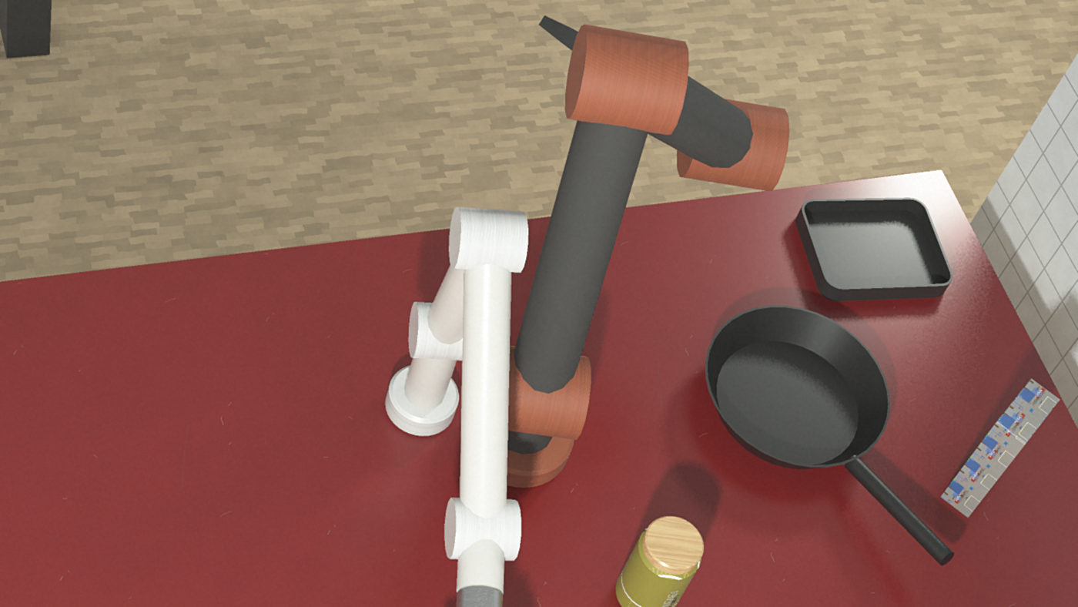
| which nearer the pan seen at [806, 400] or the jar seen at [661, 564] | The jar |
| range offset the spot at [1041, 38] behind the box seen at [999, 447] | 1.94m |
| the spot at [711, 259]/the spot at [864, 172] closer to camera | The spot at [711, 259] |
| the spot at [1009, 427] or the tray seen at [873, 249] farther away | The tray seen at [873, 249] |
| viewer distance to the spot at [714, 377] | 2.47m |
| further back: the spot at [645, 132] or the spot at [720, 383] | The spot at [720, 383] |
